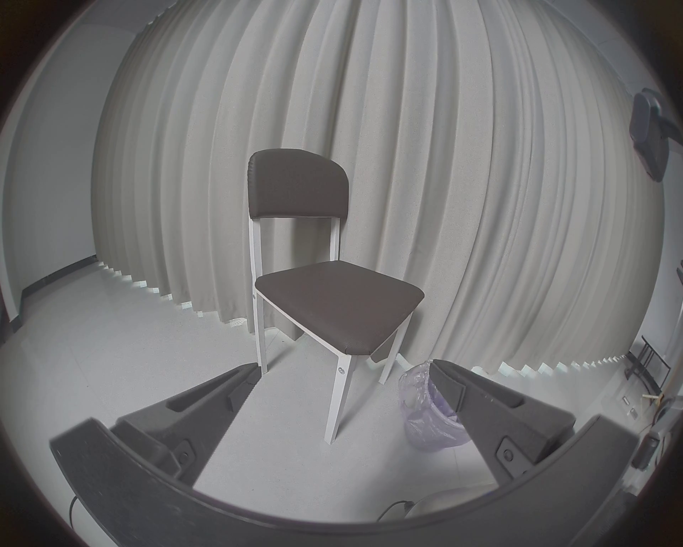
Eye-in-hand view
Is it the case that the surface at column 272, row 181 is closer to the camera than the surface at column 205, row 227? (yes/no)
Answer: Yes.
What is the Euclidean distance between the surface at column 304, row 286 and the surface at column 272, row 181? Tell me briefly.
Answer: I get 29.0 cm.
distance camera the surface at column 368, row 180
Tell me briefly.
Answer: 61.9 cm or so.
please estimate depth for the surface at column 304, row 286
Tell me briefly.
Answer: Approximately 46.8 cm.
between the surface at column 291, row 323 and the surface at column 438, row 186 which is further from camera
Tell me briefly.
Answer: The farther one is the surface at column 291, row 323.
